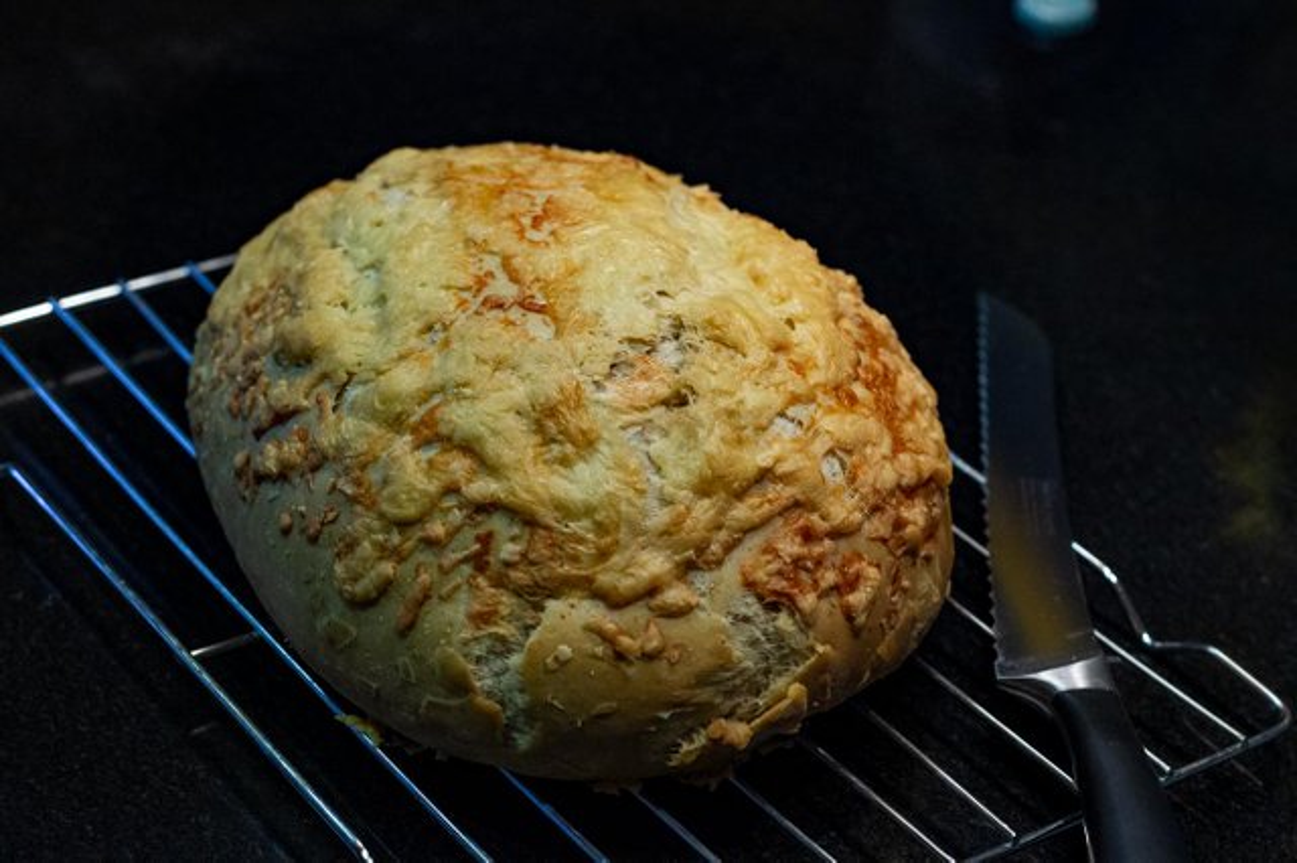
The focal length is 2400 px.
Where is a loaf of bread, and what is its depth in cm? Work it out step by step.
Position in the image: (566, 460)
Opposite edges: (201, 333), (943, 594)
Apparent size = √((943 - 201)² + (594 - 333)²) = 787 px
Actual size ≈ 24.0 cm
Depth = focal length · actual size / apparent size = 2400 · 24.0 / 787 = 73.2 cm
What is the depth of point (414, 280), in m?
0.760
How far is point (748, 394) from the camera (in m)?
0.735
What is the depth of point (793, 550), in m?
0.722
